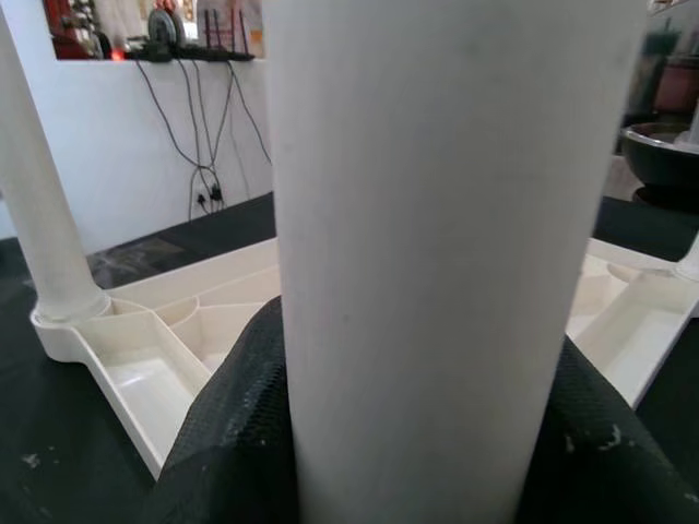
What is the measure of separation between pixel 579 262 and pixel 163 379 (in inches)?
11.95

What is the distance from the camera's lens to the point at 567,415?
0.190ft

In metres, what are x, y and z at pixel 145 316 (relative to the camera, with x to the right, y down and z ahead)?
(-0.162, 0.044, 0.347)

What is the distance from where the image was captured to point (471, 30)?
0.144ft

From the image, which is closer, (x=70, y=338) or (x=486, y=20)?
(x=486, y=20)

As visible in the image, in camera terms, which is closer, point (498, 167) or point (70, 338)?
point (498, 167)

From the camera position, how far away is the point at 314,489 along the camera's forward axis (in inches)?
2.39

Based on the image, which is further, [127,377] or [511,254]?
[127,377]

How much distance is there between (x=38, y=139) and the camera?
1.016 ft

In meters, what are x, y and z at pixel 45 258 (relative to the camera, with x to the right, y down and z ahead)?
(-0.229, -0.001, 0.329)

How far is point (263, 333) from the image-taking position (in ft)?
0.230

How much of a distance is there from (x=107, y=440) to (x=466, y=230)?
0.306 meters

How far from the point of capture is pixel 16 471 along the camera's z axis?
260 mm

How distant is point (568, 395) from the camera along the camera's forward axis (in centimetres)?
6.1

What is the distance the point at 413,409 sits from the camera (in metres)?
0.053

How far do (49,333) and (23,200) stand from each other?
0.101 metres

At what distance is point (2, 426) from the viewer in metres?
0.288

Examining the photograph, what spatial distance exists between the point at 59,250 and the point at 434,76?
1.199 feet

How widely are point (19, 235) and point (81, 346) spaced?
0.094 meters

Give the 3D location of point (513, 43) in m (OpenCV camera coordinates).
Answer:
(0.016, -0.022, 0.045)

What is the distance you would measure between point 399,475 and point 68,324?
13.98 inches
